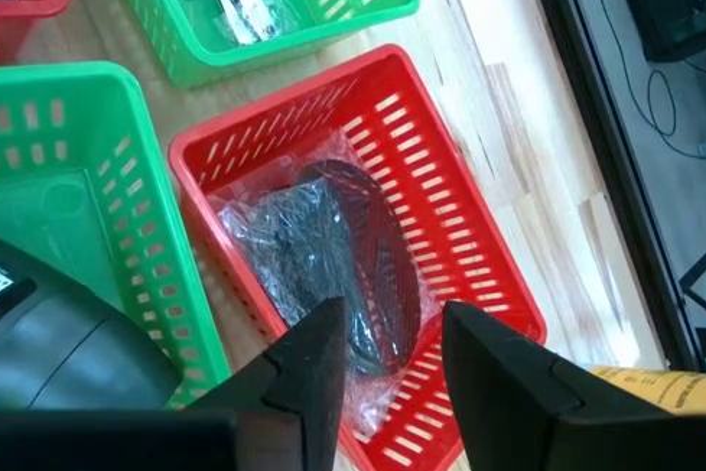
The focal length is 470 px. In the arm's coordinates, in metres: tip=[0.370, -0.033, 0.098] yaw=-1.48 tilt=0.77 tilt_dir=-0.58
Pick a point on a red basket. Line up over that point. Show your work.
Red basket: pixel (367, 97)
Where the gripper would land: (243, 325)
Gap right in the image ~ 0.040 m
Gap up in the image ~ 0.103 m
Image right, in the arm's axes = (cos(yaw), sin(yaw)) = (cos(-1.48), sin(-1.48)) = (0.091, -0.996)
Image up, in the arm's axes = (-sin(yaw), cos(yaw)) = (0.996, 0.091)
Move = gap right * image right + gap up * image up = 0.040 * (0.091, -0.996) + 0.103 * (0.996, 0.091) = (0.106, -0.030) m
New position = tip + move = (0.370, -0.033) + (0.106, -0.030) = (0.476, -0.063) m
Length of the move = sqrt(0.106**2 + (-0.030)**2) = 0.110 m
Lined up before moving (within 0.02 m)? 0.110 >= 0.02, so no
